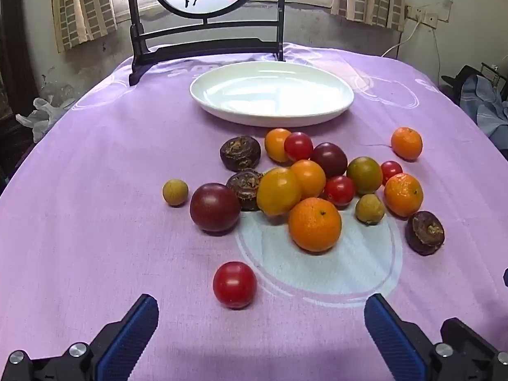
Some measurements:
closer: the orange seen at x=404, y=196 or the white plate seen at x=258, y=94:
the orange
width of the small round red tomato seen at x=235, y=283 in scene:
3.0 centimeters
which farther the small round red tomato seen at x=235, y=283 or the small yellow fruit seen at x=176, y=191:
the small yellow fruit
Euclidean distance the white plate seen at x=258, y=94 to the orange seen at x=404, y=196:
28.5 centimeters
